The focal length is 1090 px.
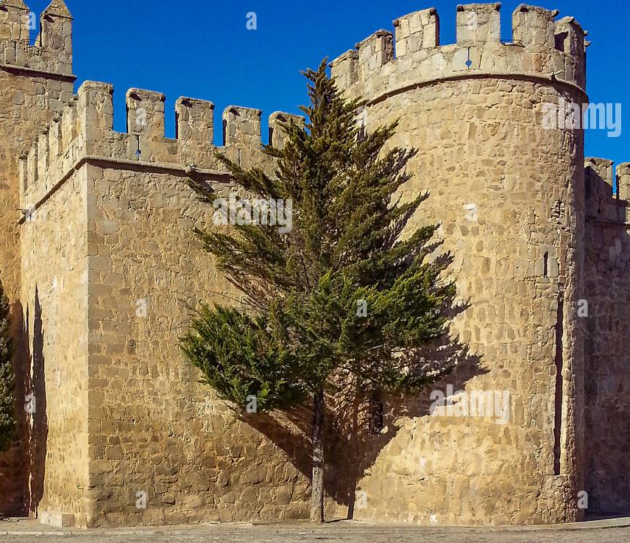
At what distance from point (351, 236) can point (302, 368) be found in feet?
6.50

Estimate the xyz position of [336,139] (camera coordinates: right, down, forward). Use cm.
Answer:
(32, -192, 1587)

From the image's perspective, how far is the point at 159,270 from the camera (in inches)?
630

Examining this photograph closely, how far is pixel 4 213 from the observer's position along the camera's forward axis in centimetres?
1850

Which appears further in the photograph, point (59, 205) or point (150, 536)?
point (59, 205)

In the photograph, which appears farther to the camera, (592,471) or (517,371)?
(592,471)

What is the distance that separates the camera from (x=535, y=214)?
15.8 metres

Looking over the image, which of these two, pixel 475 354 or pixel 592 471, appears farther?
pixel 592 471

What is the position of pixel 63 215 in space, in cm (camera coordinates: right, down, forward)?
(-383, -85, 1639)

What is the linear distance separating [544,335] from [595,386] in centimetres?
406

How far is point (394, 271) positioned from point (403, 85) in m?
2.84

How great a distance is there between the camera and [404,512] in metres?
15.6

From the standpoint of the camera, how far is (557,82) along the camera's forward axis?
52.8 ft

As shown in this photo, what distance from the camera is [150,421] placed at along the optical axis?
1563 cm

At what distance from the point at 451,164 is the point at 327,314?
9.65 ft

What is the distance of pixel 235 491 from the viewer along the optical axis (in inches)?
642

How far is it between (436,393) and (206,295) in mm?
3728

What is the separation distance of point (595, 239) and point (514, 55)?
5.01m

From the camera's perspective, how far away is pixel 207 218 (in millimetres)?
16668

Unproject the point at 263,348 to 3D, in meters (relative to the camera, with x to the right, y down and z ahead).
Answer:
(-0.72, 1.08, 15.33)

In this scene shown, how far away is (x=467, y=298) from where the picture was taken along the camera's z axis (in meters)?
15.6
